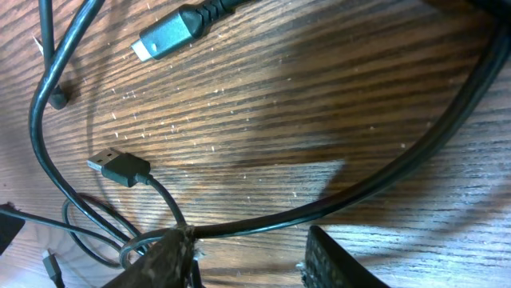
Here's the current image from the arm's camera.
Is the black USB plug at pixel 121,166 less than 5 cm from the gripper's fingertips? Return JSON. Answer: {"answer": false}
